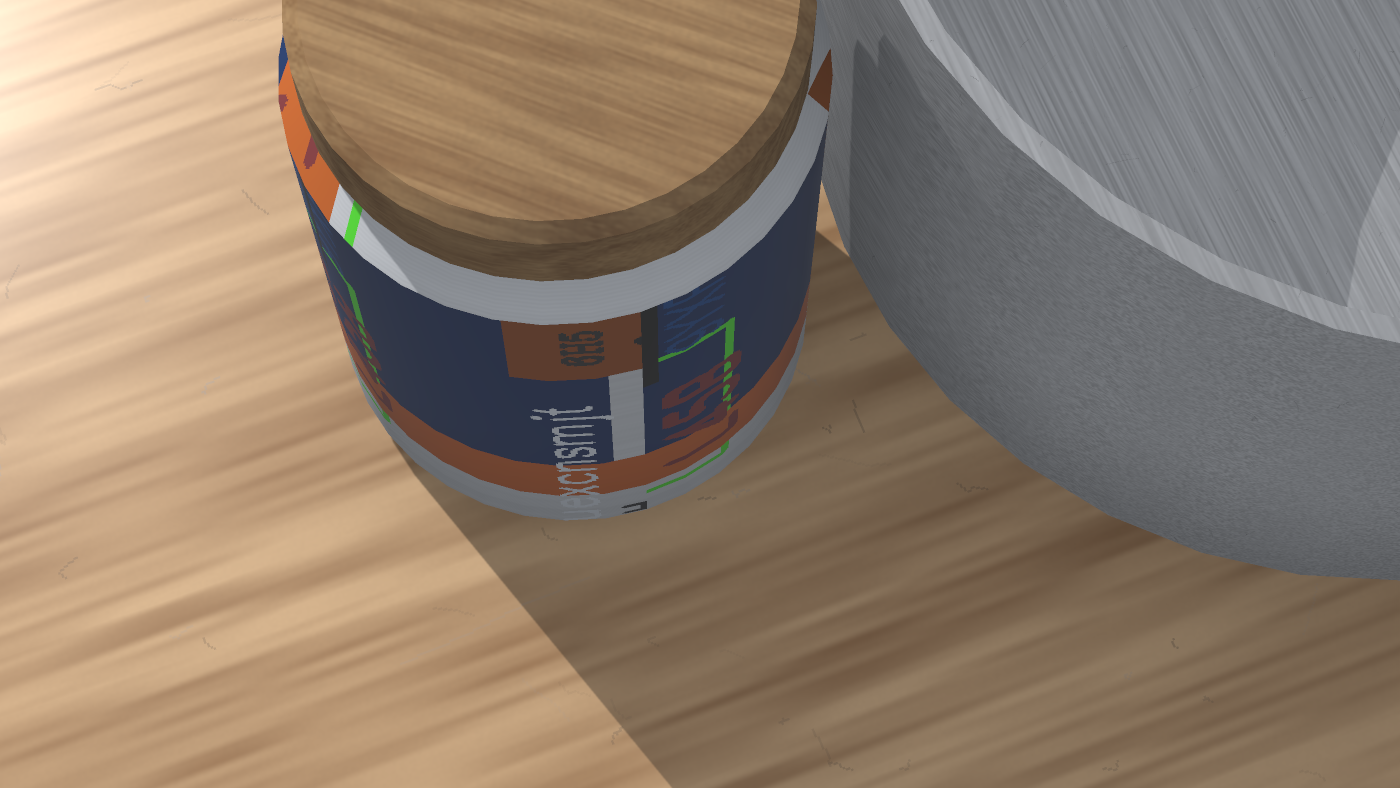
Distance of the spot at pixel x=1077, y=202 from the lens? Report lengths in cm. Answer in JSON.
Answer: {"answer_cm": 34}
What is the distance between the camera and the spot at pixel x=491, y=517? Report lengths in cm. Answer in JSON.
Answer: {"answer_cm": 43}
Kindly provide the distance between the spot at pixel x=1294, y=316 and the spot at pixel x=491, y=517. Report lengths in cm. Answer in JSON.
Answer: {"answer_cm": 14}
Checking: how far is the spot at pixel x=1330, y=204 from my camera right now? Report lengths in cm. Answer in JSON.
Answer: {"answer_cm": 44}
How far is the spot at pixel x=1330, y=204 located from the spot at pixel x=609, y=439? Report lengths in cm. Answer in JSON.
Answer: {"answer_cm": 12}
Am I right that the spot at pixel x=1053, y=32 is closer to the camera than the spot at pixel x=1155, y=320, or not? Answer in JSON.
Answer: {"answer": false}
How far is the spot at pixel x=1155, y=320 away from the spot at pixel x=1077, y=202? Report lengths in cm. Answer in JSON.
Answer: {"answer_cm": 2}
